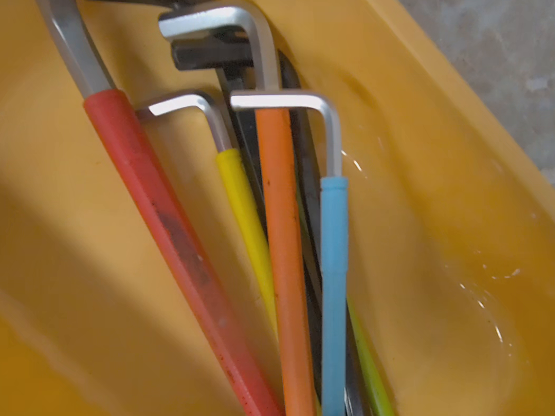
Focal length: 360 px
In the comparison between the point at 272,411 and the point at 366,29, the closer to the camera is the point at 366,29.
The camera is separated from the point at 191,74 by fifteen centimetres.
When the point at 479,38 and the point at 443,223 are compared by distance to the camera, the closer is the point at 443,223.
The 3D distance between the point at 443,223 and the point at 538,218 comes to five centimetres.
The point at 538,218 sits nine centimetres from the camera.
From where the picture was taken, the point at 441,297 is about fifteen centimetres away.
